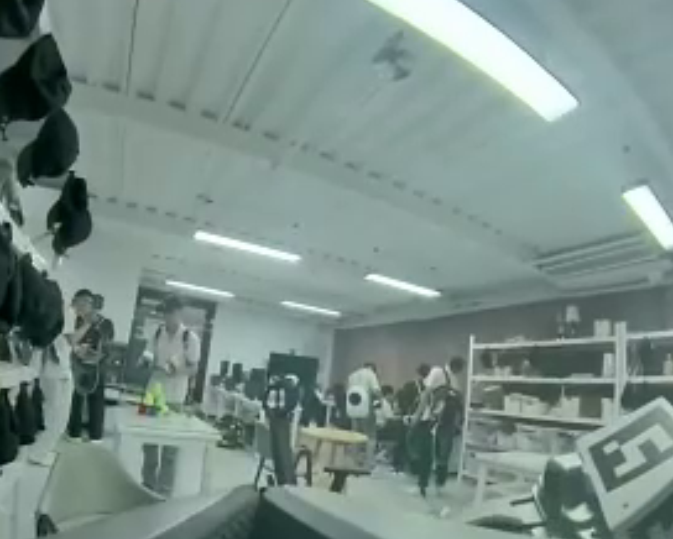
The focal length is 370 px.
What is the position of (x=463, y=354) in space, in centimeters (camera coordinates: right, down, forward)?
(167.2, 107.4, 480.4)

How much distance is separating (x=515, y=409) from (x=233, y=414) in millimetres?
3351

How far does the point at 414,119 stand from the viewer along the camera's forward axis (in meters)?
2.468

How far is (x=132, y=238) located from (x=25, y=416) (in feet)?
11.308

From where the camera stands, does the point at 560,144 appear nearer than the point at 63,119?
No

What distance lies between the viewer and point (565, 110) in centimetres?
172.5

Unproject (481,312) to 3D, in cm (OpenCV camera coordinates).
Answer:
(194.8, 55.2, 501.3)

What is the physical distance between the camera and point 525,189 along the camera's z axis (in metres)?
3.119

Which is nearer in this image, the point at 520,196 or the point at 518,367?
the point at 520,196

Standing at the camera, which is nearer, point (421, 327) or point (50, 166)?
point (50, 166)

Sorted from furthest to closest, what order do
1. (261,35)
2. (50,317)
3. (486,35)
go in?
(261,35) > (486,35) > (50,317)

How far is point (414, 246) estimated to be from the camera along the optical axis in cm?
439.8

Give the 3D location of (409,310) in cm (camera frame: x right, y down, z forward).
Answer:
(101.5, 55.2, 522.3)

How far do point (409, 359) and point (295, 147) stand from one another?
3.335 metres

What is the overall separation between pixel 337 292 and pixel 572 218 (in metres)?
2.731

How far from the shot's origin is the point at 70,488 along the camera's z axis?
0.929 m

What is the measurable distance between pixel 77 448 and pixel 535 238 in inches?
171.80

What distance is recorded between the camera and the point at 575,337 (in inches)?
158.43

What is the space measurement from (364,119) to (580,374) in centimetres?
348.9

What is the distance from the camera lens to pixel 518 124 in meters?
2.389

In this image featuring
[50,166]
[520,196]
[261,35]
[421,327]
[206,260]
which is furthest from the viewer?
[421,327]

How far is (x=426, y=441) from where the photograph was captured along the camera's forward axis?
13.248ft

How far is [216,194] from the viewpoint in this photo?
3519mm
